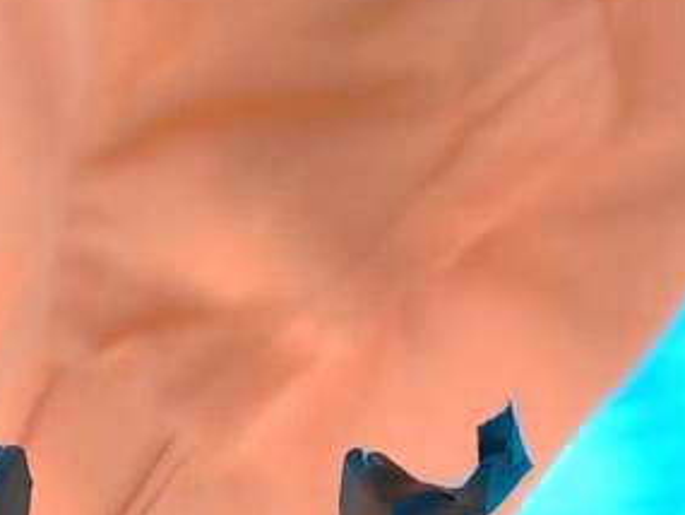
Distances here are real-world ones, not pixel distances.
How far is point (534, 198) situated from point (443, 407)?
6.0 cm

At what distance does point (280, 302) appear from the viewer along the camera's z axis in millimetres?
254

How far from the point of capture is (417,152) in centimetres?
23.6

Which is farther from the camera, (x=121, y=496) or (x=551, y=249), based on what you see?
(x=121, y=496)

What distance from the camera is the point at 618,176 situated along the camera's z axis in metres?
0.23

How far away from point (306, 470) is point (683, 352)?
0.336 ft

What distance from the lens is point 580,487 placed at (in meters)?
0.25

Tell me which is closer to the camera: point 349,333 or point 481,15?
point 481,15

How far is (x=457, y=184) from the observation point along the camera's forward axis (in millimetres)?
237

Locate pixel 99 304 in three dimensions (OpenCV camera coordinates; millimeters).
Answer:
(-70, 13, 265)

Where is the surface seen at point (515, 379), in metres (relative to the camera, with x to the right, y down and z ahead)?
(0.043, 0.031, 0.248)

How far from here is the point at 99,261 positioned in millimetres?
261

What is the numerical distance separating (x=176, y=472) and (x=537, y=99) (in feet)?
0.47

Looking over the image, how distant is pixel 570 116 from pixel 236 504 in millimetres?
141

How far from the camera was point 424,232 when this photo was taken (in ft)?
0.79

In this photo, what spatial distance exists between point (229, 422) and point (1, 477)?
0.15m

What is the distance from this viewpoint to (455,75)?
0.754 feet

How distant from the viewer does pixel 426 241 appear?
24.2 centimetres

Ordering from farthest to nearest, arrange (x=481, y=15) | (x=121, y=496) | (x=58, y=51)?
(x=121, y=496) > (x=58, y=51) > (x=481, y=15)

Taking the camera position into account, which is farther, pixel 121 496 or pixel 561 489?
pixel 121 496

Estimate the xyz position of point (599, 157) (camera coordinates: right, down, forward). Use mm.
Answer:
(58, -22, 230)

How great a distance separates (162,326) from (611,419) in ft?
0.40

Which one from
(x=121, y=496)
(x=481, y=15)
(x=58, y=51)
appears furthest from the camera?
(x=121, y=496)
